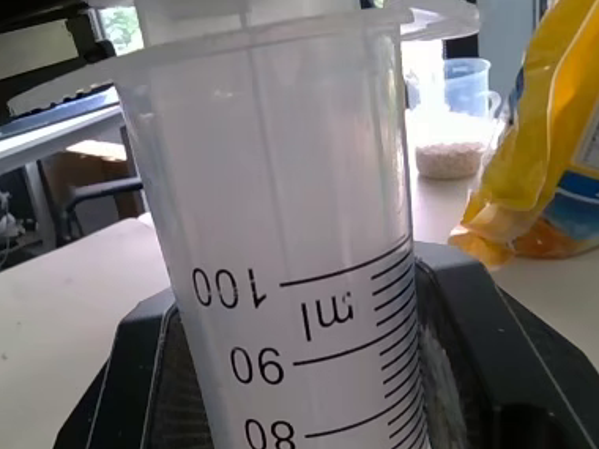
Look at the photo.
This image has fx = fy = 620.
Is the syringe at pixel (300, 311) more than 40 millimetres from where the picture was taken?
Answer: yes
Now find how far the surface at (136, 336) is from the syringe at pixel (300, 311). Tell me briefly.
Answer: approx 21 millimetres
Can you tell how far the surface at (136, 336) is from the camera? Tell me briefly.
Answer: Estimated at 75 millimetres.
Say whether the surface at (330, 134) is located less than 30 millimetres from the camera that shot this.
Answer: no
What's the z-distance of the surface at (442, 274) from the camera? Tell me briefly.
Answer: Somewhere near 78 millimetres.
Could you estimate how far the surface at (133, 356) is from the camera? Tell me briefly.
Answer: That's 71 millimetres.
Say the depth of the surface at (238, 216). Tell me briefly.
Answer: The depth is 68 millimetres.
